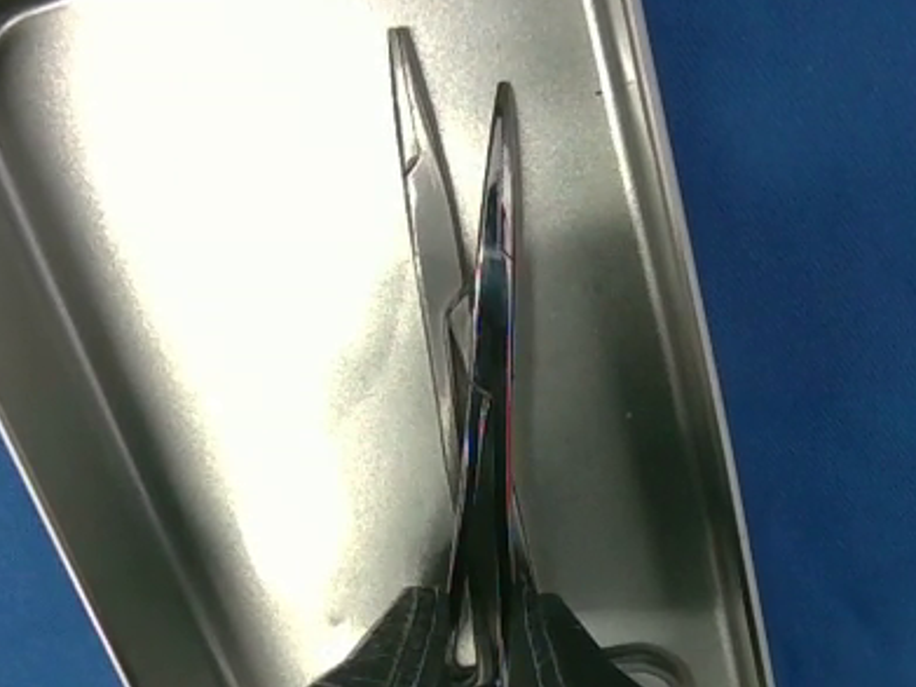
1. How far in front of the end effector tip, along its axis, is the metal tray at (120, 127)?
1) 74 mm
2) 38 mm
2
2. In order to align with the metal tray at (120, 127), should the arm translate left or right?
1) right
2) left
2
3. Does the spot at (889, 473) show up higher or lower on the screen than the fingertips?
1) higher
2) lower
1
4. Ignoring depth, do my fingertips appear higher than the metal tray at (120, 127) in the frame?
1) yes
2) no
2
